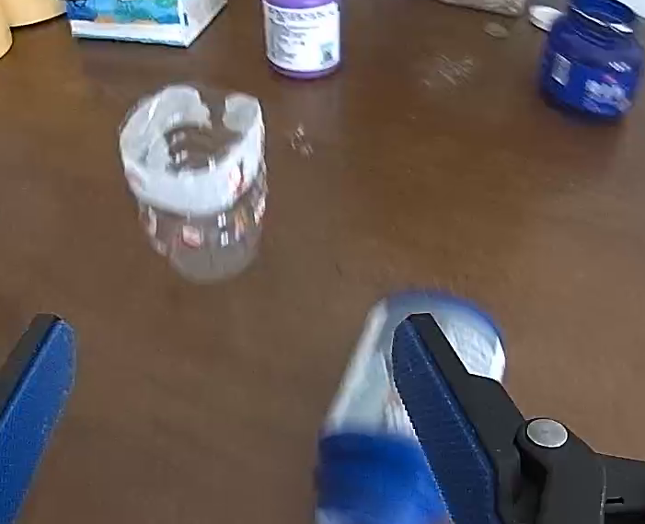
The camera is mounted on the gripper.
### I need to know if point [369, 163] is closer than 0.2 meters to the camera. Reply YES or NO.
NO

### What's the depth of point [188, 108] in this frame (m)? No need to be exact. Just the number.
0.27

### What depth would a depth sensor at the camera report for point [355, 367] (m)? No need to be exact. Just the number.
0.23

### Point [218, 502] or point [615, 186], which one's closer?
point [218, 502]

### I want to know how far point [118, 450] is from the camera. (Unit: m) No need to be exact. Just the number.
0.25

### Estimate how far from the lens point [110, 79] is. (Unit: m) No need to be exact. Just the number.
0.45

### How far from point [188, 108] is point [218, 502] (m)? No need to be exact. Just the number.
0.19

